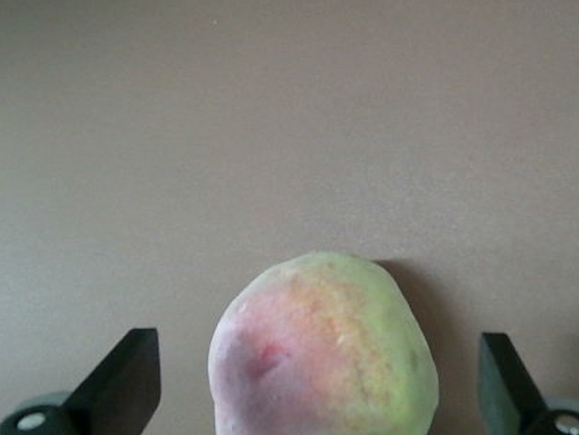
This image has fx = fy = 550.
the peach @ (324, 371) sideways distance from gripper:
Right 0.1 centimeters.
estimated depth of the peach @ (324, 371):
15.1 centimeters.
